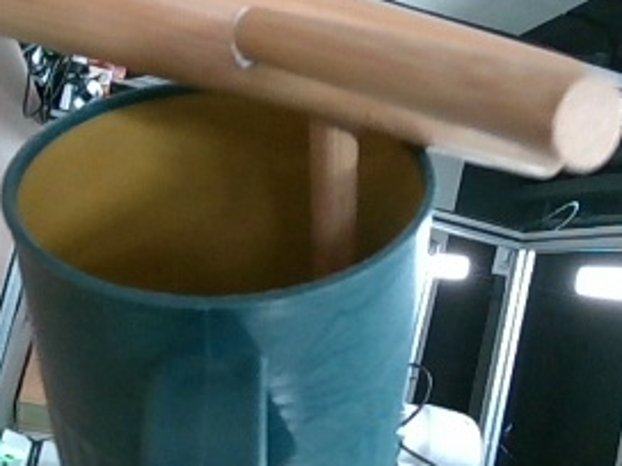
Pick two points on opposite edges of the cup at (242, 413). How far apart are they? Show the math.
Real size: about 6.4 cm
Edge pixels: (44, 383), (396, 437)
Apparent size = sqrt((396 - 44)^2 + (437 - 383)^2) = 356 px
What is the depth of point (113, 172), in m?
0.19
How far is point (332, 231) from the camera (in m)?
0.18
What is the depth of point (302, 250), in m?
0.20
